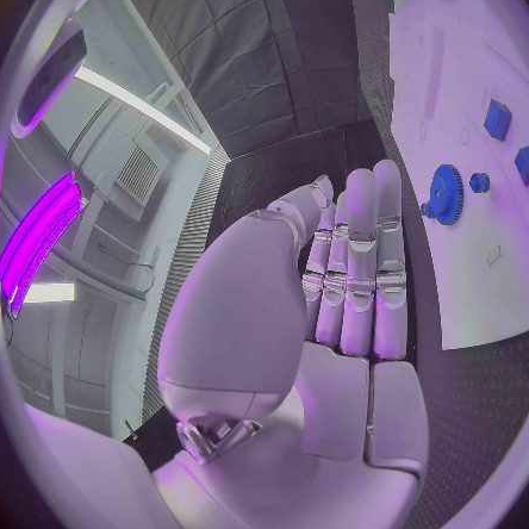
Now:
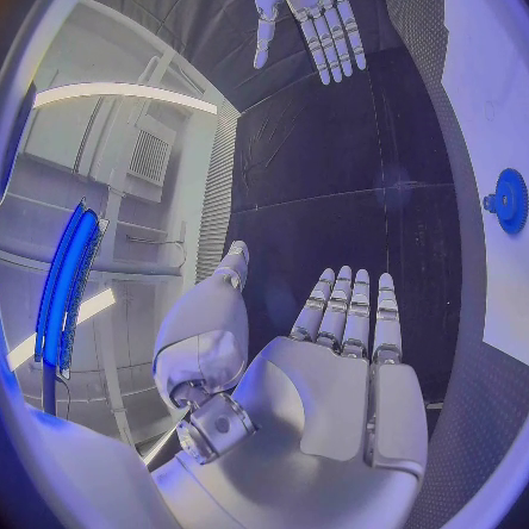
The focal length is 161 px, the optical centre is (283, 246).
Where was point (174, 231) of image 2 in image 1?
[147, 255]
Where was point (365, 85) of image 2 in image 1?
[340, 150]
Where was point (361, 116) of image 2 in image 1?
[334, 176]
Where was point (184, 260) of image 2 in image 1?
[150, 285]
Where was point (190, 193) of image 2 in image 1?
[169, 222]
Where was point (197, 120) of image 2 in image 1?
[190, 157]
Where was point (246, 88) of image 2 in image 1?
[238, 138]
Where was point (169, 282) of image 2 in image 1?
[132, 304]
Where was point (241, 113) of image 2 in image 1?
[230, 160]
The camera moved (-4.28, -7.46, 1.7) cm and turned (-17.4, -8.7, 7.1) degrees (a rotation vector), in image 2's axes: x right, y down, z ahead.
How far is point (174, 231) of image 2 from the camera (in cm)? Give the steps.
In image 1: (147, 255)
Lens distortion: too large to triangulate
Depth ~ 159.6 cm
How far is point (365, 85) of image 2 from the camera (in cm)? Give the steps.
In image 1: (340, 150)
Lens distortion: too large to triangulate
Depth ~ 65.7 cm
